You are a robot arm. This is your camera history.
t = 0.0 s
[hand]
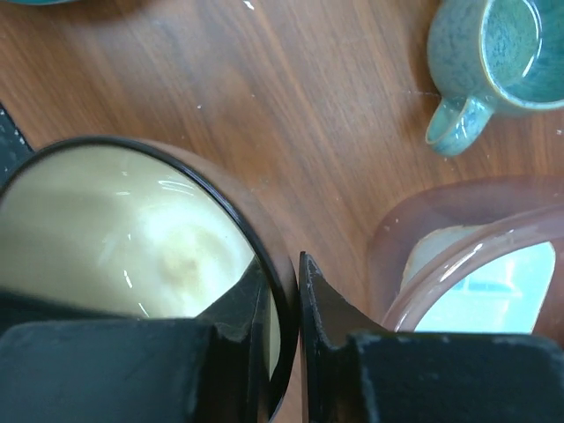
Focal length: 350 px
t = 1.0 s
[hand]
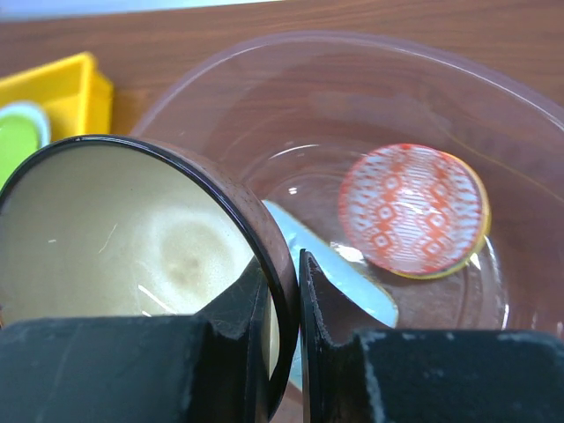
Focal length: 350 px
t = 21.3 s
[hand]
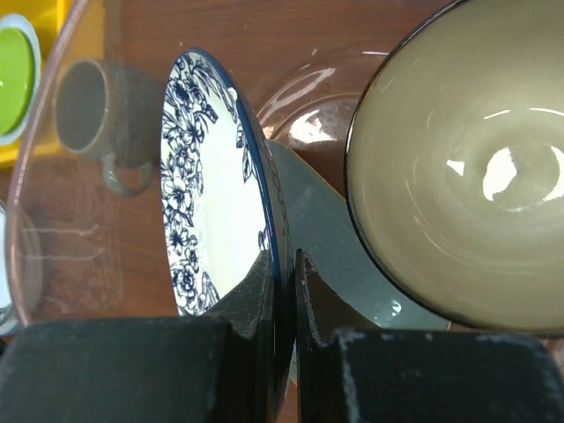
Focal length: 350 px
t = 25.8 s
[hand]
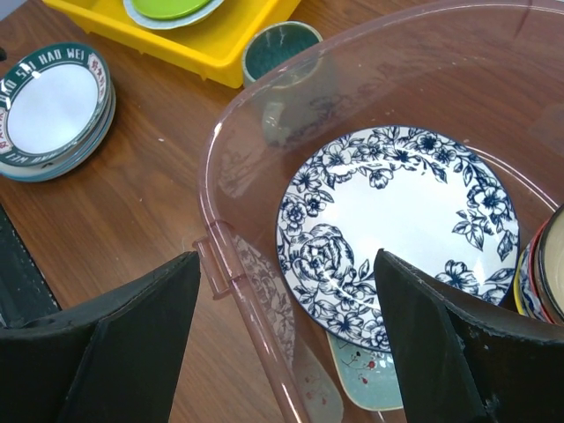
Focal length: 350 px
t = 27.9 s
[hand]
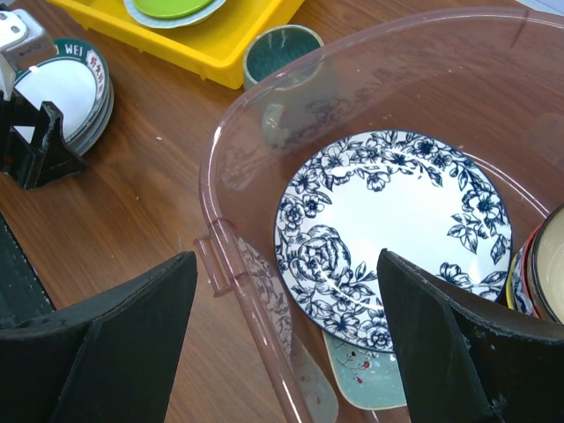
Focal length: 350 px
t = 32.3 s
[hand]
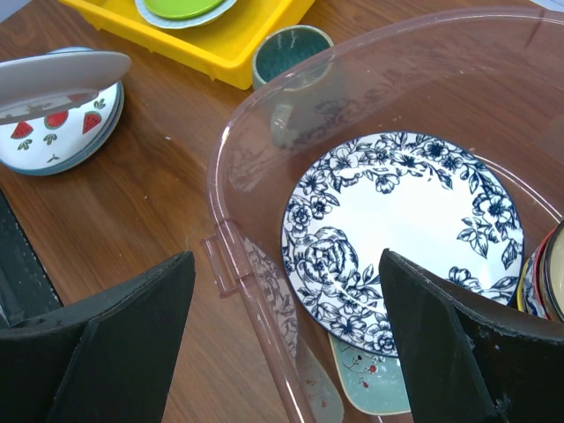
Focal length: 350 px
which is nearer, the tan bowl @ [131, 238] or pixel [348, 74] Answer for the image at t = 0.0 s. the tan bowl @ [131, 238]
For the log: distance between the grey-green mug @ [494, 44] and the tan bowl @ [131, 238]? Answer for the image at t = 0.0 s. 29.2cm
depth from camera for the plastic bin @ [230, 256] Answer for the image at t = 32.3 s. 23.0cm
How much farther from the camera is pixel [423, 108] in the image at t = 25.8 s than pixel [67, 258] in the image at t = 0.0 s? 18.3cm
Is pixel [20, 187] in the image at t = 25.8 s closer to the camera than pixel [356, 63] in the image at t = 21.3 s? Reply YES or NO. NO
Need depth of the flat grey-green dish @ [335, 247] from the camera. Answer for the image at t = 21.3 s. 27.5cm
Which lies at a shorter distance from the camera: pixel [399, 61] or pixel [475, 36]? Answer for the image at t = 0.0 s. pixel [475, 36]
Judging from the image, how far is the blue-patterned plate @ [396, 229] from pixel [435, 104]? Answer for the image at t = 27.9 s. 13.0cm
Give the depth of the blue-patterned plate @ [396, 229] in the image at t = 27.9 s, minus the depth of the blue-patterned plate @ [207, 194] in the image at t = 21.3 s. 10.8cm
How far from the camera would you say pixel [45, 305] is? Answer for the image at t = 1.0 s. 15.9cm
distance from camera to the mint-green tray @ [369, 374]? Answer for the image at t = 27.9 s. 32.1cm
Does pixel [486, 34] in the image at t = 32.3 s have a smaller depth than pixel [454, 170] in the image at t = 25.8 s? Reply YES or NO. YES
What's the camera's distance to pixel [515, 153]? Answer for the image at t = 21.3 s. 16.2cm
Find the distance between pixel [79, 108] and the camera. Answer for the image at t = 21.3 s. 29.2cm
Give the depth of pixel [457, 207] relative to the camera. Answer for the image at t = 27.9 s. 33.4cm
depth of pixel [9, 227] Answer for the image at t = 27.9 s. 45.8cm
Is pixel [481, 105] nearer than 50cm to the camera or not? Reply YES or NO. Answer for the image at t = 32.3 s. YES
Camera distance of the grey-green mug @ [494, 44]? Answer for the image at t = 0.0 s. 26.4cm
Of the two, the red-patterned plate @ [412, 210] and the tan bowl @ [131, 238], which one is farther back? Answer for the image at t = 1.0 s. the red-patterned plate
